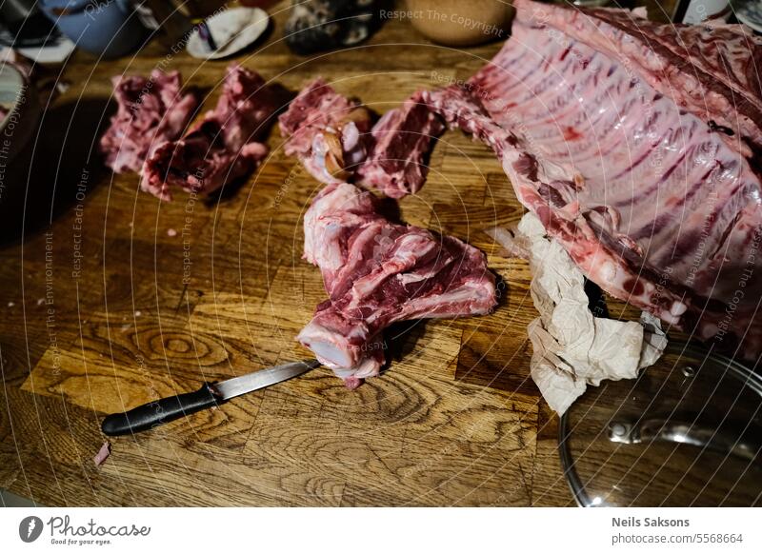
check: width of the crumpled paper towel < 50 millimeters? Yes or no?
no

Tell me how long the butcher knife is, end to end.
219 millimeters

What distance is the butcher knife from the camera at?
615 millimeters

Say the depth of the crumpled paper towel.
581 millimeters

